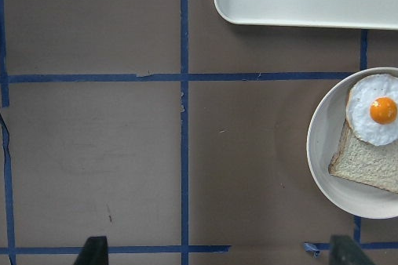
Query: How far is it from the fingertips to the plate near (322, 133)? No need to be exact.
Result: My estimate: 15 inches.
